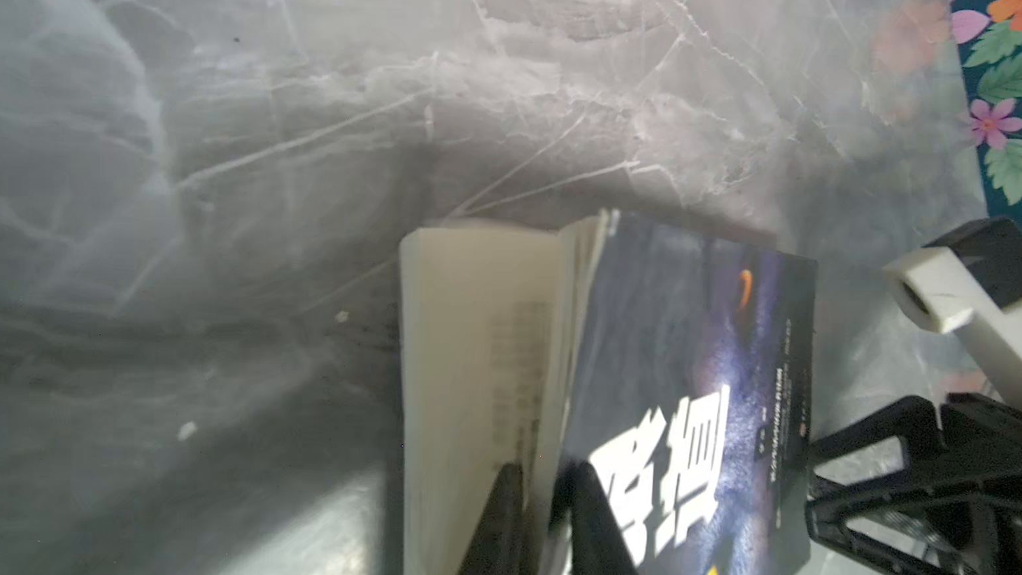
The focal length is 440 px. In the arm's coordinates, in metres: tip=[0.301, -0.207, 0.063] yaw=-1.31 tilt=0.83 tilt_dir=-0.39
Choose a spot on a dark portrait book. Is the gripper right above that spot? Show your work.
Dark portrait book: at (569, 370)
Spot straight below the gripper: (546, 493)
Offset right in the picture ≈ 0.002 m
Offset up in the picture ≈ 0.024 m
Picture right, in the arm's axes = (cos(yaw), sin(yaw)) = (cos(-1.31), sin(-1.31)) = (0.258, -0.966)
Picture up, in the arm's axes = (-sin(yaw), cos(yaw)) = (0.966, 0.258)
Move = offset right × picture right + offset up × picture up = 0.002 × (0.258, -0.966) + 0.024 × (0.966, 0.258) = (0.024, 0.004) m
Goal = tip + move = (0.301, -0.207) + (0.024, 0.004) = (0.325, -0.203) m
Length of the move = √(0.024² + 0.004²) = 0.024 m
Lined up (within 0.02 m)? 0.024 ≥ 0.02, so no
